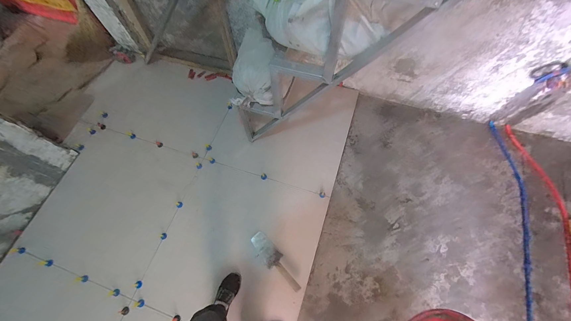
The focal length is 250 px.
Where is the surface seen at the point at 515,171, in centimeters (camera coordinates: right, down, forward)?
(126.3, 6.1, 134.9)

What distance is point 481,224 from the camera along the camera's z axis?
124.4cm

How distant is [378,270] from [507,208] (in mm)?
758

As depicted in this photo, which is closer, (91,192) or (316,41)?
(316,41)

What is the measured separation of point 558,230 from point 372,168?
918 millimetres

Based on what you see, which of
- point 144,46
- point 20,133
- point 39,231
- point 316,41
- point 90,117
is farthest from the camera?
point 144,46

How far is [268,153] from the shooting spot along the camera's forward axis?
4.602 feet

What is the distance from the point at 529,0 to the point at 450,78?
42.6cm

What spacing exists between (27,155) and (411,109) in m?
2.066

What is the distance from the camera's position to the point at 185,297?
1.161 metres

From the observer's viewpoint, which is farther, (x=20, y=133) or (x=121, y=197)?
(x=121, y=197)

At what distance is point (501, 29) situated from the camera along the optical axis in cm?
99.7

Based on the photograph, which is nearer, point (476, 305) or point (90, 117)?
point (476, 305)

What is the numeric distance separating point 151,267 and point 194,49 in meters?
1.281

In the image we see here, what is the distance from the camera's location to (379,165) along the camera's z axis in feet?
4.666

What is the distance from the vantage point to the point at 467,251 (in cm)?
120.7

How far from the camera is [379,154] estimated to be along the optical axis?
4.733 feet

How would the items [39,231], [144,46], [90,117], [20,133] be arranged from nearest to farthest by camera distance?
[20,133], [39,231], [90,117], [144,46]

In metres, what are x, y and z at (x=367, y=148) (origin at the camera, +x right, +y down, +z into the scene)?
(0.487, -0.072, 1.456)

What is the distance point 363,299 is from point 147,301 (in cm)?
101.0

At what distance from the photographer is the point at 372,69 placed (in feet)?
4.566

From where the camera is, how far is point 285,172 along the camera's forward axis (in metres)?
1.403

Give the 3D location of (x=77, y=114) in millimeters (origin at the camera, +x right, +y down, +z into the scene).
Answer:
(-1225, -270, 1446)
